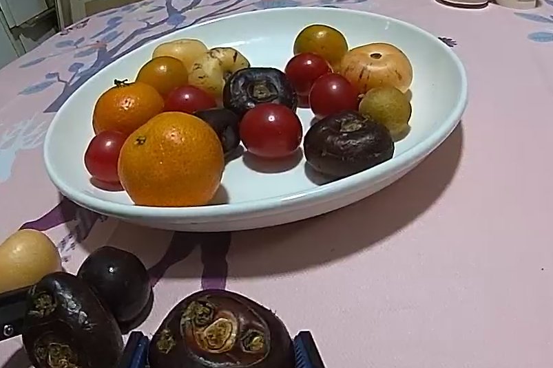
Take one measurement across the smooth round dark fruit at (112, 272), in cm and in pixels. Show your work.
Actual span ≈ 3.3 cm
Opposite edges: (94, 250), (144, 310)
Span in pixels = √((144 - 94)² + (310 - 250)²) = 78 px
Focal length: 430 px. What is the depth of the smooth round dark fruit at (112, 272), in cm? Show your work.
Distance from the camera = focal length × actual span / span in pixels = 430 × 3.3 / 78 = 18.2 cm
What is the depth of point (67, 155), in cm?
23.8
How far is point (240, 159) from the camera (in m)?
0.224
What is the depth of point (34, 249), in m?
0.180
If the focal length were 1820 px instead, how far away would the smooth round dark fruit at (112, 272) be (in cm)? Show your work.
Distance from the camera = focal length × actual span / span in pixels = 1820 × 3.3 / 78 = 77.0 cm
